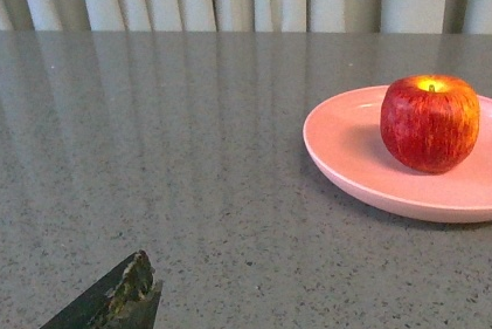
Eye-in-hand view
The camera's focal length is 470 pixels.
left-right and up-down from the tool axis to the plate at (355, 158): Right 0.038 meters, down 0.114 meters
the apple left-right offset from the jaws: Right 0.082 meters
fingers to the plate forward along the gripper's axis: 0.241 meters
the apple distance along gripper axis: 0.205 meters
